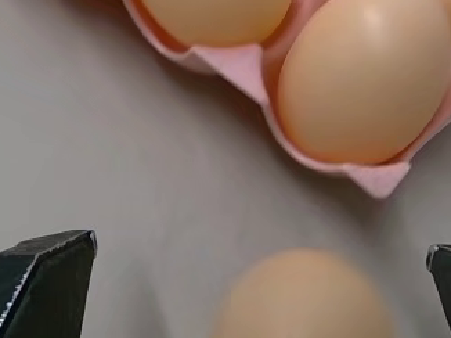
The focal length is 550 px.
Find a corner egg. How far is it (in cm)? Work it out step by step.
Position in the image: (367, 65)
Edges: (303, 29), (431, 115)
Apparent size = √((431 - 303)² + (115 - 29)²) = 154 px
Physical size ≈ 3.8 cm
Depth = focal length × physical size / apparent size = 550 × 3.8 / 154 = 13.6 cm
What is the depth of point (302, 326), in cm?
10.3
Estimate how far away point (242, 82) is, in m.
0.133
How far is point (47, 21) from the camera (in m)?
0.174
